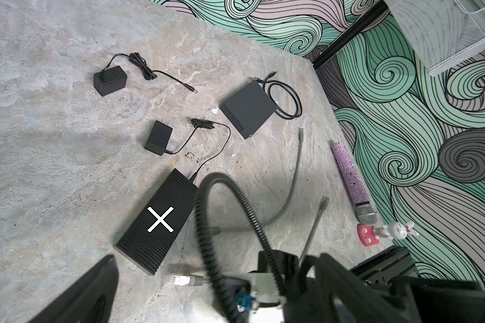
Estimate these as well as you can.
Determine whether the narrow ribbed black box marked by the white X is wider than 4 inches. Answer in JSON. {"estimate": false}
